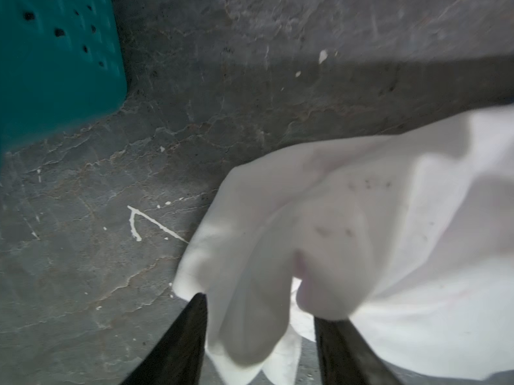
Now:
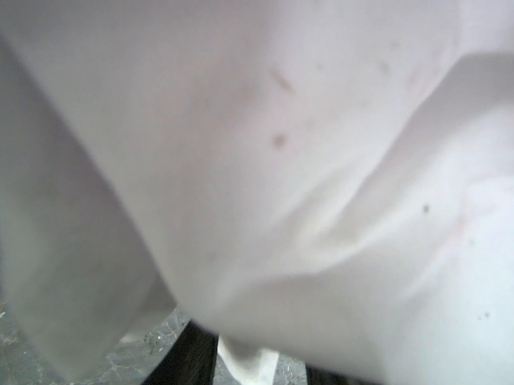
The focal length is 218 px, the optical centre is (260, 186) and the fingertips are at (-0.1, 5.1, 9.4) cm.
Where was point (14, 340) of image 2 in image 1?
[108, 326]
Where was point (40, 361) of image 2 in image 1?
[129, 342]
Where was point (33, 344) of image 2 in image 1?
[123, 330]
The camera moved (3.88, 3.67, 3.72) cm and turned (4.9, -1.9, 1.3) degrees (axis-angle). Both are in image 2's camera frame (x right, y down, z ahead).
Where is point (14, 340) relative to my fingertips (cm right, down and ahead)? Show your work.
Match in image 1: (108, 326)
Lens distortion: small
Corrected for the turn = (108, 326) rotated by (-4.9, 1.9, -1.3) degrees = (113, 354)
Disparity in x = 113 - 14 = 99 px
Pixels from centre = 113 - 260 = -147 px
Depth = (focal length * move right - pixels from centre * move ahead) / disparity = (218 * 3.88 - (-147) * 3.72) / 99 = (845.84 - (-546.84)) / 99 = 1392.68 / 99 = 14.1 cm
Right of the camera: about -15.9 cm
Down from the camera: about 9.4 cm
From the fingertips = (right, down, depth) - fingertips = (-15.9, 9.4, 14.1) - (-0.1, 5.1, 9.4) = (-15.8, 4.3, 4.7) cm
Would closing now pinch that exact spot? no
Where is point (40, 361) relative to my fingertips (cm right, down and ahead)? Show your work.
Match in image 1: (129, 342)
Lens distortion: small
Corrected for the turn = (129, 342) rotated by (-4.9, 1.9, -1.3) degrees = (134, 372)
Disparity in x = 134 - 40 = 94 px
Pixels from centre = 134 - 260 = -126 px
Depth = (focal length * move right - pixels from centre * move ahead) / disparity = (218 * 3.88 - (-126) * 3.72) / 94 = (845.84 - (-468.72)) / 94 = 1314.56 / 94 = 14.0 cm
Right of the camera: about -14.1 cm
Down from the camera: about 10.6 cm
From the fingertips = (right, down, depth) - fingertips = (-14.1, 10.6, 14.0) - (-0.1, 5.1, 9.4) = (-14.0, 5.5, 4.6) cm
Would closing now pinch that exact spot? no
